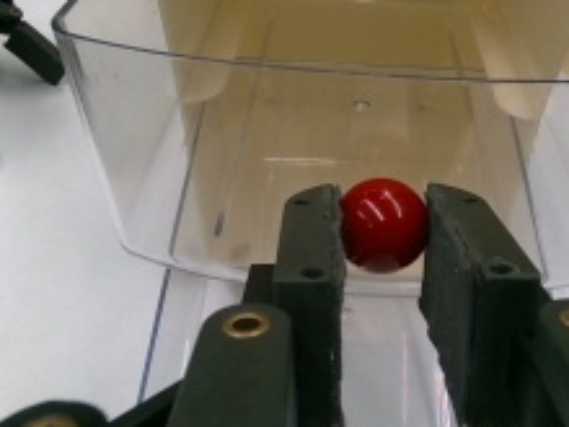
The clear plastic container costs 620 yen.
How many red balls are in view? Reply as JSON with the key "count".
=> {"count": 1}
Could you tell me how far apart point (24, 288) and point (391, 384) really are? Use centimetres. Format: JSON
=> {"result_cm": 17.3}
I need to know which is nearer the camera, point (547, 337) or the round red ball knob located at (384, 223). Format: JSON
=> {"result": "point (547, 337)"}
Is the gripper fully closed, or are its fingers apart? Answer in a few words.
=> Partly open, fingers apart
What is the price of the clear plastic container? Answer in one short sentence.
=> The clear plastic container costs 620 yen.
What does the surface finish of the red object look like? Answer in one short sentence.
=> It is smooth and glossy, with bright reflections on it.
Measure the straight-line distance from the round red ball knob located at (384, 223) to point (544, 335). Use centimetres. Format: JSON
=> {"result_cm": 3.8}
